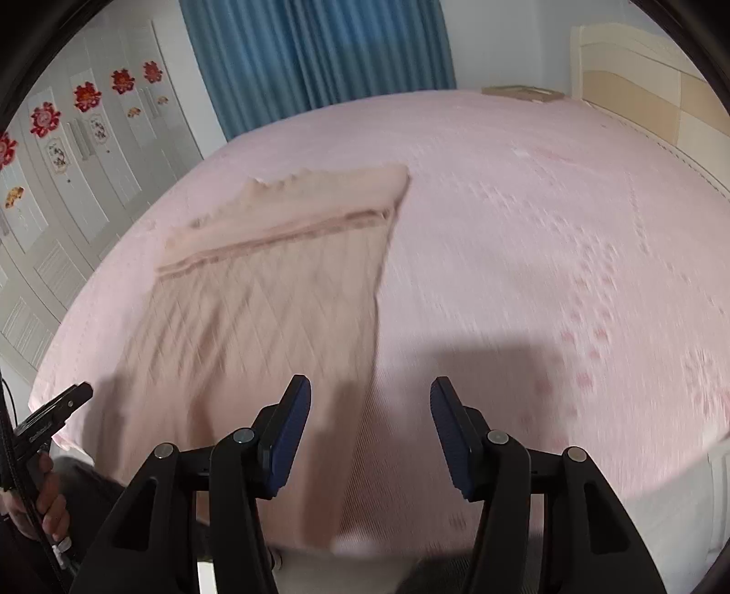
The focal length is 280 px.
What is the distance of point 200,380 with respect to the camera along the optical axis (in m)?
0.209

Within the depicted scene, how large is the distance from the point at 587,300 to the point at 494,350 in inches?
4.21

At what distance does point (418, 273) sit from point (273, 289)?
0.140 meters

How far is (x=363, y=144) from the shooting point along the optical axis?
1.842 feet

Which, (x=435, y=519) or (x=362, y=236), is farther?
(x=362, y=236)

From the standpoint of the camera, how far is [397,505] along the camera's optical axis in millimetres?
131

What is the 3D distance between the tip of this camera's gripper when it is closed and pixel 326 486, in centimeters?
7.1

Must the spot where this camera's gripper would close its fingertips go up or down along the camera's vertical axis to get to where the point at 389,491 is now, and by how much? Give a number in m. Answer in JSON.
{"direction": "down", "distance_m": 0.066}

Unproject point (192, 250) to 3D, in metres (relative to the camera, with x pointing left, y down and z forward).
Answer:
(0.258, -0.090, 0.347)

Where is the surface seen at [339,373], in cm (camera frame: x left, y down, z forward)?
(2.1, 4.3, 19.4)

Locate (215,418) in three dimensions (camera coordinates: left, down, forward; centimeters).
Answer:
(11.8, 8.1, 18.2)

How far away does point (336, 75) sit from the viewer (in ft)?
4.910

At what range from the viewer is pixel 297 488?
0.142 m

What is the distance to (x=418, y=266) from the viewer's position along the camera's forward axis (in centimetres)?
25.7

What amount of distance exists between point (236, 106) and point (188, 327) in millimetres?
2363

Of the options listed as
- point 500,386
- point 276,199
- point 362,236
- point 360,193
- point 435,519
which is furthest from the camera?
point 276,199

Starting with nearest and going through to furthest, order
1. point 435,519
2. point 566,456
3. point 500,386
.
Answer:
point 566,456 < point 435,519 < point 500,386

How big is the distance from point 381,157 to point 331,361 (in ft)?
1.400

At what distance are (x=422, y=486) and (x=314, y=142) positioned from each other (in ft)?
2.632

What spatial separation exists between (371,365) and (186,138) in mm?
2800

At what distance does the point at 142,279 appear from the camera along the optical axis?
394mm

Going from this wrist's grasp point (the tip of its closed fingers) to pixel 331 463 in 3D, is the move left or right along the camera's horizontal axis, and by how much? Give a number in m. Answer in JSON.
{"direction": "left", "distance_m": 0.024}

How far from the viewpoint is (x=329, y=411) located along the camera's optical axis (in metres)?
0.176

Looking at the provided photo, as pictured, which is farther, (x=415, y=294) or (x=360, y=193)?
(x=360, y=193)

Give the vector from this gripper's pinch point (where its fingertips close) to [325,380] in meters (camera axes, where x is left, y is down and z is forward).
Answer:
(0.032, 0.011, 0.062)

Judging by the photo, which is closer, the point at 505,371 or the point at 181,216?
the point at 505,371

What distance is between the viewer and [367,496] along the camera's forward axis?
0.448 feet
